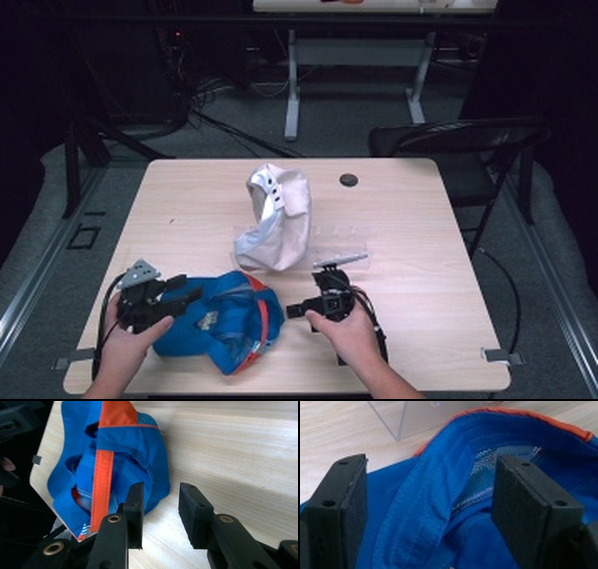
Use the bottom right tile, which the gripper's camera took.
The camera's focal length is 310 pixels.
Question: Depth-wise, the spot at (464, 548) or the spot at (323, 448): which comes first?
Answer: The spot at (464, 548).

Question: The spot at (478, 505) vs the spot at (356, 548): is the first one farther from the camera?
Answer: Yes.

Question: What's the as-the-crow-flies distance from the spot at (431, 568) to the spot at (478, 505)? Round it.
Answer: 5 cm.

Question: Camera-to-spot at (329, 485) range? Round it.
Answer: 9 cm.

